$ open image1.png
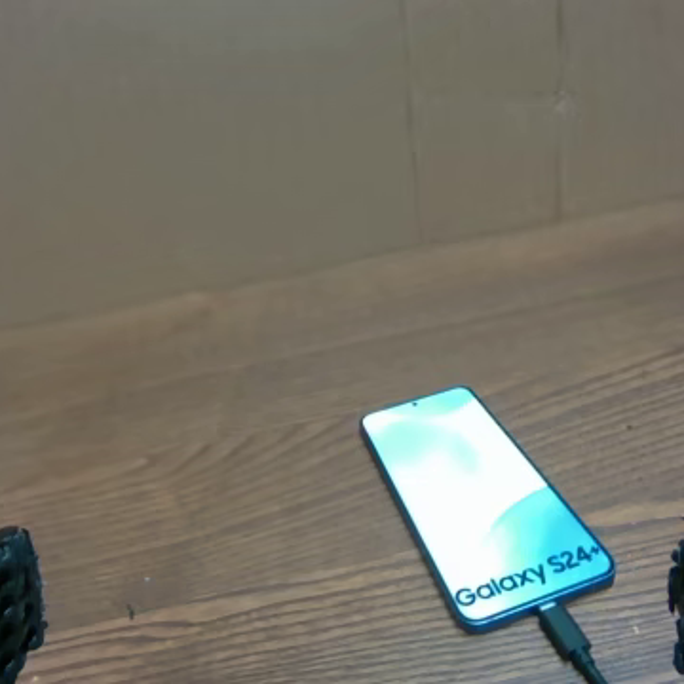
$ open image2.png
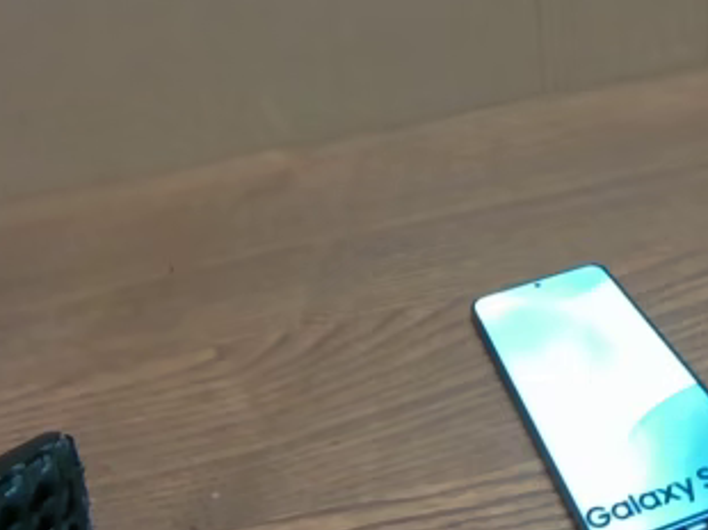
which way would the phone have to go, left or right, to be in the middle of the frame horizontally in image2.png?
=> Left
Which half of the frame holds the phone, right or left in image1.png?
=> Right
